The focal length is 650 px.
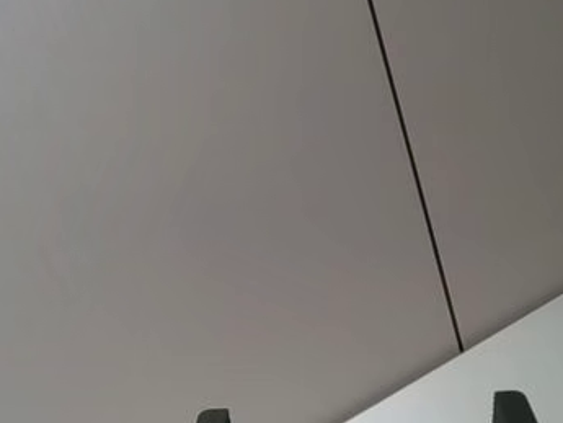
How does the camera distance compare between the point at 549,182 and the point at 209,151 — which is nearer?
the point at 209,151

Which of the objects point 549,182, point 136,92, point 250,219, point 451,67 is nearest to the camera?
point 136,92

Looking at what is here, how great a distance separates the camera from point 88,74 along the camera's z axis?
0.446 meters

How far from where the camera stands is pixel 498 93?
57.1 cm

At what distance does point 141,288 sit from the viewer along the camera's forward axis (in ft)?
1.584

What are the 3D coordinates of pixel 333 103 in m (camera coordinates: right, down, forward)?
(0.042, -0.086, 0.514)

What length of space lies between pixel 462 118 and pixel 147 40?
0.910 ft

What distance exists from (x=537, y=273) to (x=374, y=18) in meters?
0.301

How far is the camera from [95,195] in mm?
461

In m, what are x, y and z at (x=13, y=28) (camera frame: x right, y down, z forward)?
(-0.172, -0.118, 0.426)

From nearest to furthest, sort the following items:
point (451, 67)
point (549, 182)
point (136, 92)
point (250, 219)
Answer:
1. point (136, 92)
2. point (250, 219)
3. point (451, 67)
4. point (549, 182)

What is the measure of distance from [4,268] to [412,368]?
1.150 feet

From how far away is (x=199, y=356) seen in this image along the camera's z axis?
0.508 metres

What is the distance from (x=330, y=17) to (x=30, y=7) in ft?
0.706

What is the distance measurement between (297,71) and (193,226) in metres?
0.144

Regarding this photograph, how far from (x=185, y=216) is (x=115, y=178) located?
5.7cm

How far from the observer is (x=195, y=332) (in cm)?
50.3

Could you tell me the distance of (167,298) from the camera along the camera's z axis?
0.491m

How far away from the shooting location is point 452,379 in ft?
1.834

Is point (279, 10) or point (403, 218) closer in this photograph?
point (279, 10)

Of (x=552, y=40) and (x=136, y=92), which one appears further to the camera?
(x=552, y=40)

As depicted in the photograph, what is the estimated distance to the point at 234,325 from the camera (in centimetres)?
51.4

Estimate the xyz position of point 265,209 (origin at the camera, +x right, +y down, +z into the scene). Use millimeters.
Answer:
(-12, -1, 508)
